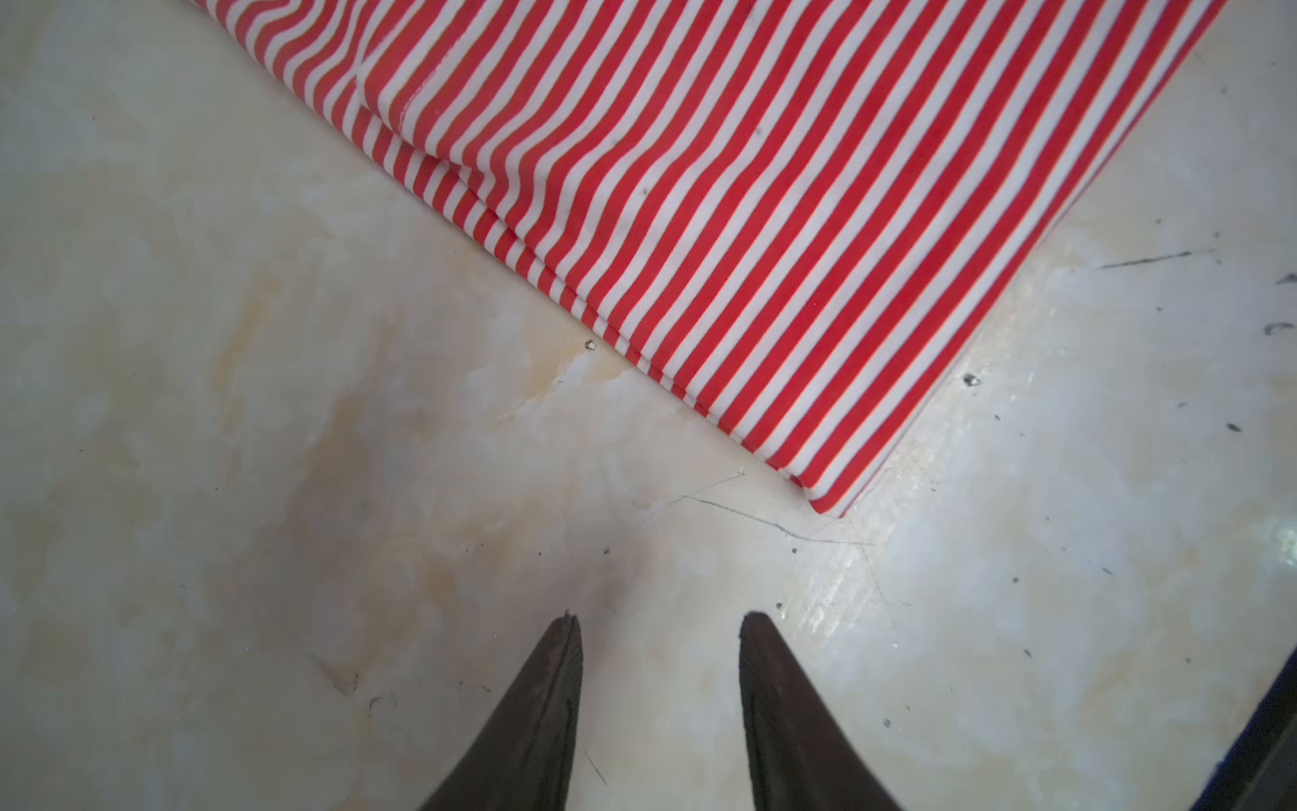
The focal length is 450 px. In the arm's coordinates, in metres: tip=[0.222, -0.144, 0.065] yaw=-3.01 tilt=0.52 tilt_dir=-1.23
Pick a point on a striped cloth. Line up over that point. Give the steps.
Striped cloth: at (777, 184)
Going straight down, the gripper lands at: (671, 564)
Gap right in the image ≈ 0.034 m
Gap up in the image ≈ 0.114 m
Image right, in the arm's axes = (cos(yaw), sin(yaw)) = (cos(-3.01), sin(-3.01)) = (-0.991, -0.131)
Image up, in the arm's axes = (-sin(yaw), cos(yaw)) = (0.131, -0.991)
Move = gap right * image right + gap up * image up = 0.034 * (-0.991, -0.131) + 0.114 * (0.131, -0.991) = (-0.019, -0.117) m
Goal = tip + move = (0.222, -0.144) + (-0.019, -0.117) = (0.203, -0.261) m
Distance to move = sqrt((-0.019)^2 + (-0.117)^2) = 0.119 m
Lined up already (within 0.02 m)? 0.119 >= 0.02, so no
